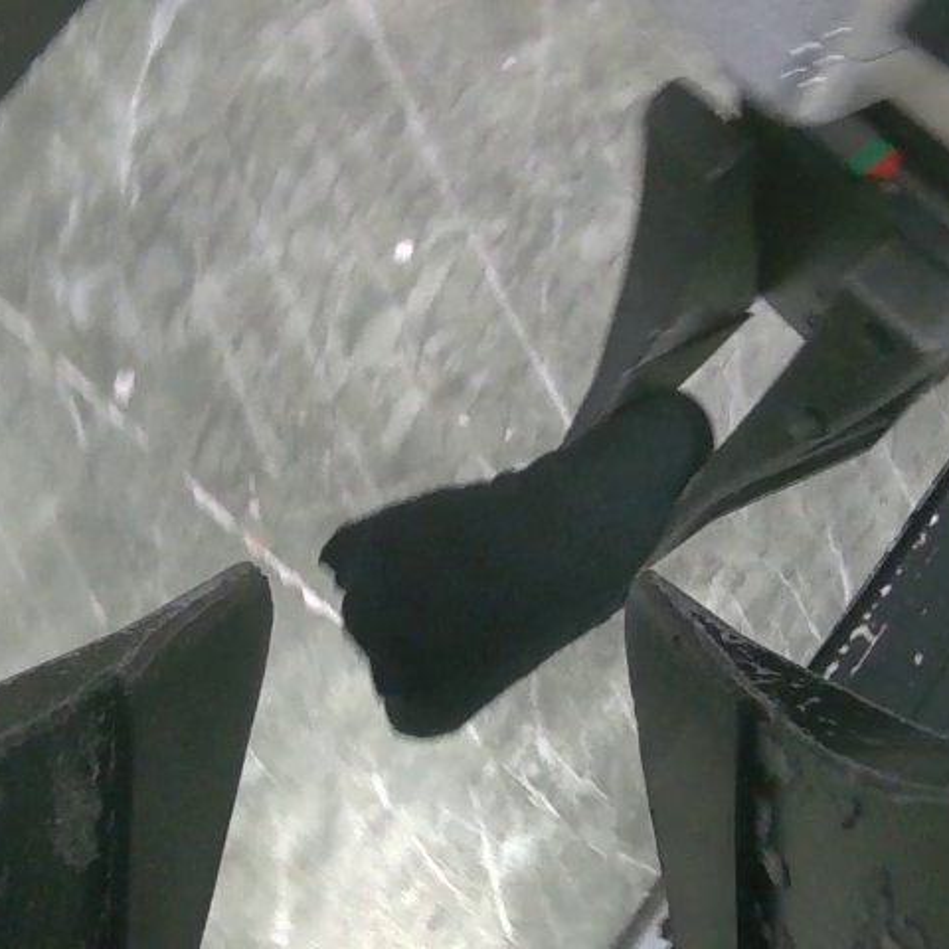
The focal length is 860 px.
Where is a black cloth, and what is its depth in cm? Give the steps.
Location: (483, 572)
Edge pixels: (358, 645), (672, 510)
Size in pixels = sqrt((672 - 358)^2 + (645 - 510)^2) = 342 px
Physical size ≈ 8.6 cm
Depth = focal length * physical size / size in pixels = 860 * 8.6 / 342 = 21.6 cm
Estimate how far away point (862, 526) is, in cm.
34.9
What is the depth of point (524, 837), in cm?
29.4
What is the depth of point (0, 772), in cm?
6.8
